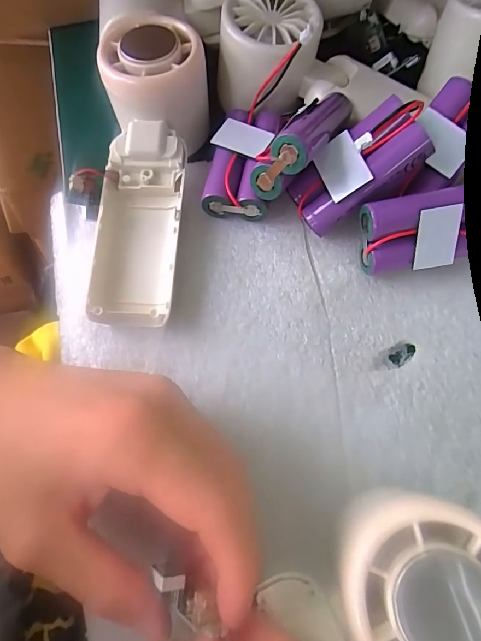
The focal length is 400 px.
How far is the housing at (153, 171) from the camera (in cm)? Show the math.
Opposite edges: (155, 13), (139, 325)
Actual size: about 17.8 cm
Size in pixels = sqrt((155 - 139)^2 + (325 - 13)^2) = 312 px
Distance from the camera = focal length * actual size / size in pixels = 400 * 17.8 / 312 = 22.8 cm
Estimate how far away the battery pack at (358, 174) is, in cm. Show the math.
Opposite edges: (293, 200), (423, 103)
Actual size: about 8.1 cm
Size in pixels = sqrt((423 - 293)^2 + (200 - 103)^2) = 162 px
Distance from the camera = focal length * actual size / size in pixels = 400 * 8.1 / 162 = 20.0 cm
